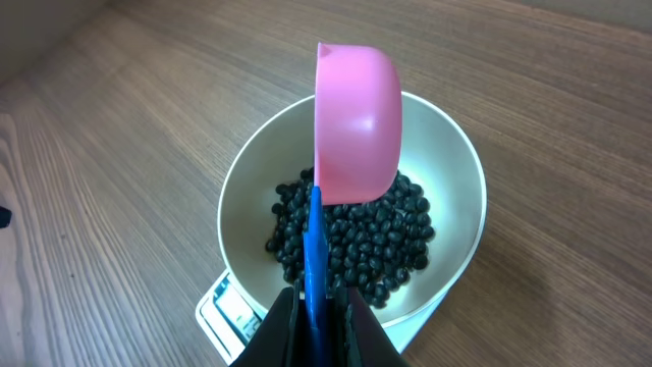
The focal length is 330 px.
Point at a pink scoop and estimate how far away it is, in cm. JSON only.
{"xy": [359, 108], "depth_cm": 12.3}
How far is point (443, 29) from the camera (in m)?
0.383
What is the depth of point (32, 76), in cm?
62.6
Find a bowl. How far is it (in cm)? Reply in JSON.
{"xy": [440, 164], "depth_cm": 23.2}
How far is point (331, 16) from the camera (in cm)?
45.4
